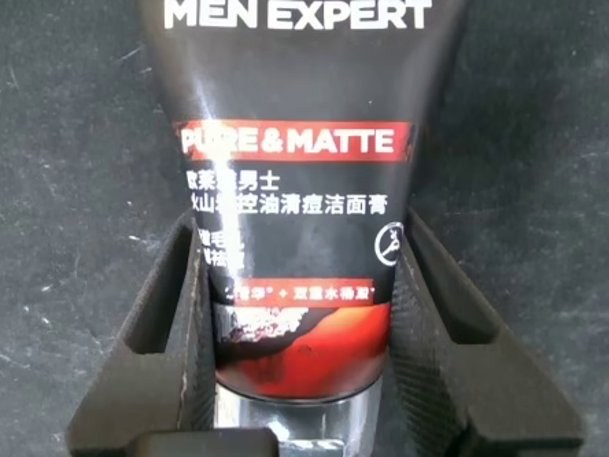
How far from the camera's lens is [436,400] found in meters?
0.080

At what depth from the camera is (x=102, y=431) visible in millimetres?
62

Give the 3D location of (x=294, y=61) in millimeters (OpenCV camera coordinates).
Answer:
(-2, -31, 82)

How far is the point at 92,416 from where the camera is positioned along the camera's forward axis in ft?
0.210

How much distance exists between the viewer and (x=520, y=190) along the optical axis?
0.396 feet

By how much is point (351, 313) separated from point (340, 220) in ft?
0.067

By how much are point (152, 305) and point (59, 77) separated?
0.062m

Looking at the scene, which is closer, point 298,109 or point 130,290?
point 298,109

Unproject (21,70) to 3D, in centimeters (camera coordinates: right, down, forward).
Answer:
(-6.8, -3.8, 9.9)

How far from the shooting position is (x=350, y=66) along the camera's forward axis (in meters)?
0.083

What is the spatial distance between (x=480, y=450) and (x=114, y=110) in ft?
0.336

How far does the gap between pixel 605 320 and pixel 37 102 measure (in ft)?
0.552

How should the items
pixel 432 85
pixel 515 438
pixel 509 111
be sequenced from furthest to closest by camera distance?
pixel 509 111
pixel 432 85
pixel 515 438

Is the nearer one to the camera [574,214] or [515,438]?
[515,438]

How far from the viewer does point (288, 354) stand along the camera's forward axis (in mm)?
95

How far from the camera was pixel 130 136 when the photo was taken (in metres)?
0.108

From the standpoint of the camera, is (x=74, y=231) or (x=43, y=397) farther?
(x=43, y=397)

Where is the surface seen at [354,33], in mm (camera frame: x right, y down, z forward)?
(9, -36, 82)

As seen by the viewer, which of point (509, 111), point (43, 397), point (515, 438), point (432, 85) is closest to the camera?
point (515, 438)

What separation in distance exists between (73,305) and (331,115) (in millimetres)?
96

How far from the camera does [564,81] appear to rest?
0.360 ft

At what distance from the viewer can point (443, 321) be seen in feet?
0.290

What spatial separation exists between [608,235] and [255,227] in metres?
0.099
